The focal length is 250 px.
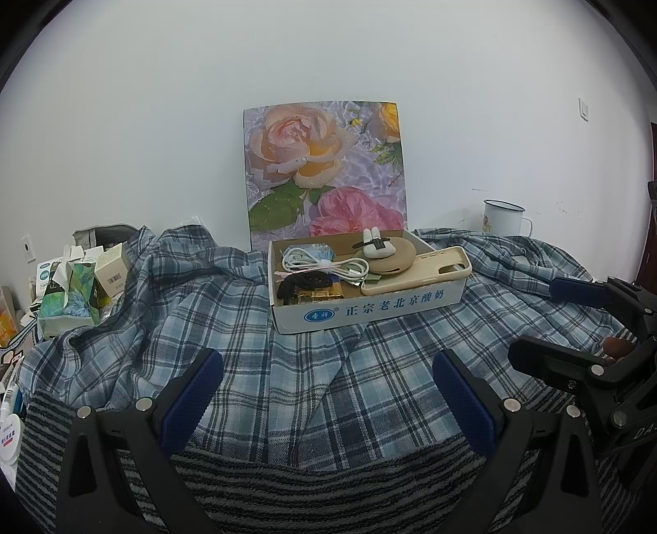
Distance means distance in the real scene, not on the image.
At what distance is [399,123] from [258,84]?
0.971 ft

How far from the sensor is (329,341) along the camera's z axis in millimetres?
255

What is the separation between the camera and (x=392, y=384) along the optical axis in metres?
0.200

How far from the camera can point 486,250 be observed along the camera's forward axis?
374 millimetres

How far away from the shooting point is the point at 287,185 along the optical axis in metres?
0.424

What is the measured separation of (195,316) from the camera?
0.269 metres

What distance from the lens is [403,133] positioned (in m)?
0.452

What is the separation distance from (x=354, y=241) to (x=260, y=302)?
0.190 meters

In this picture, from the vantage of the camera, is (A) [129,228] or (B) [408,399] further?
(A) [129,228]

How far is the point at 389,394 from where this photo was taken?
0.191m

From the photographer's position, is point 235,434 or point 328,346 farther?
point 328,346

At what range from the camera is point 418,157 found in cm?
48.0

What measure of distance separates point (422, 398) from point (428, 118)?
536 millimetres

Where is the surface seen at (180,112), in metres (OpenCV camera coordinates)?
(-0.296, -0.330, 0.360)

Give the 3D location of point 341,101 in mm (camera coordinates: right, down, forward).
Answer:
(24, -331, 393)

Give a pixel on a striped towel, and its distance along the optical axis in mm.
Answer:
(320, 489), 103 mm

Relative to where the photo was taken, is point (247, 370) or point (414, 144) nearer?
point (247, 370)

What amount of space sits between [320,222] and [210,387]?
380mm
